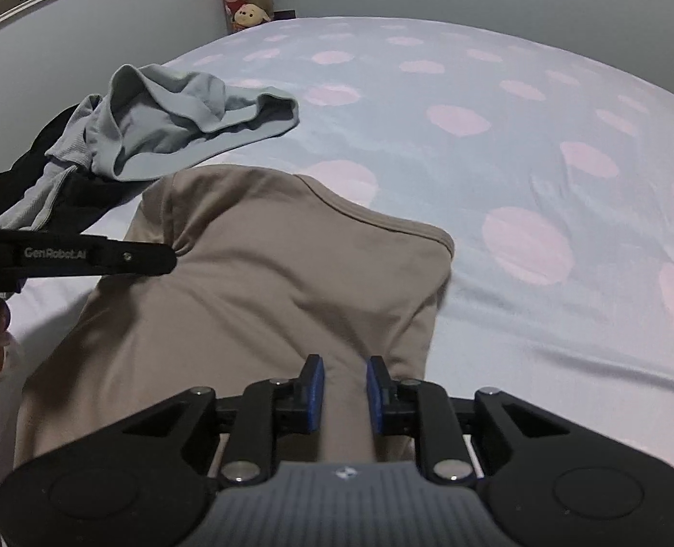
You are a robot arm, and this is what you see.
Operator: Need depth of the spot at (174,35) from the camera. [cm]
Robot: 138.7 centimetres
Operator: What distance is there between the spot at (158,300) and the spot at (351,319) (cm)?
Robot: 10.8 centimetres
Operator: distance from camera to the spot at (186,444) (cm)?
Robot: 6.4 centimetres
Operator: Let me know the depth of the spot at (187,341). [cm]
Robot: 16.7 centimetres
